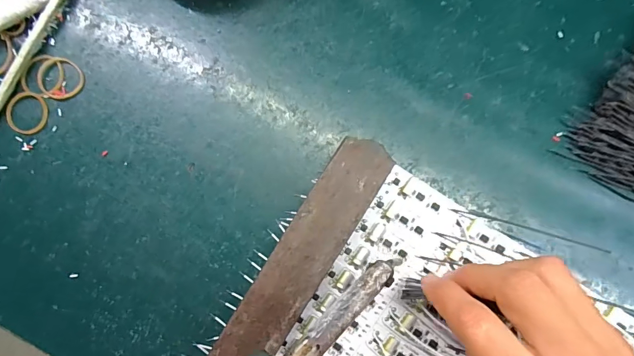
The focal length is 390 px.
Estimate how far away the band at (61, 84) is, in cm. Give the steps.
Edge pixels: (36, 78), (85, 78)
True span ~ 3.3 cm
Span in the image = 85 - 36 = 49 px
Distance from the camera = focal length * true span / span in the image = 390 * 3.3 / 49 = 26.3 cm
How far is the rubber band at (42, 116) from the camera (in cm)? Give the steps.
Edge pixels: (27, 90), (27, 135)
True span ~ 3.1 cm
Span in the image = 135 - 90 = 45 px
Distance from the camera = focal length * true span / span in the image = 390 * 3.1 / 45 = 26.9 cm
